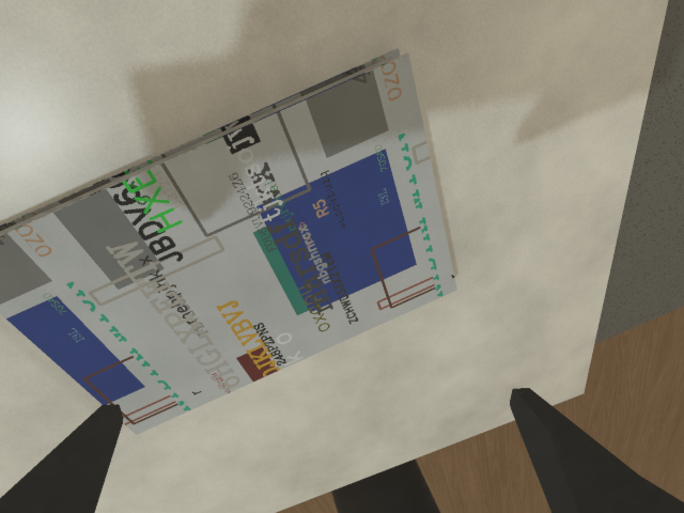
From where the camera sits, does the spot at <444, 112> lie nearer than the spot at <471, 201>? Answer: Yes.
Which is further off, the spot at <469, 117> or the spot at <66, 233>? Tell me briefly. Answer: I'd go with the spot at <469, 117>.
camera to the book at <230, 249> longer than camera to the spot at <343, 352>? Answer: No.
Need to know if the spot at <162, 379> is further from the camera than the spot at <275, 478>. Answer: No.
